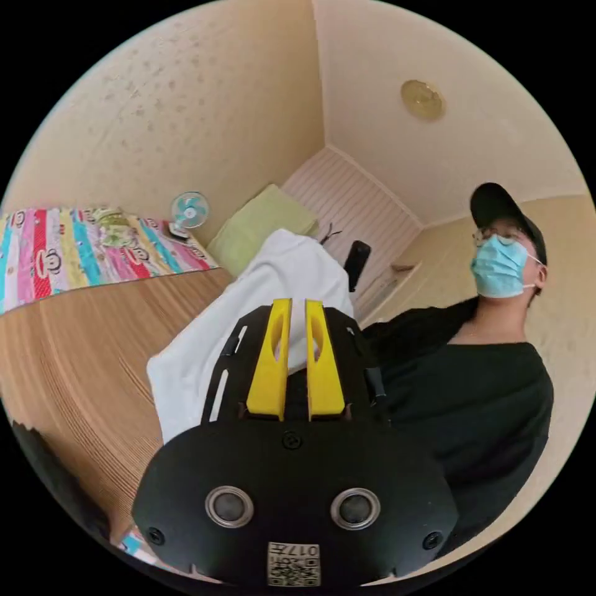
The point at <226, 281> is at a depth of 109 cm.
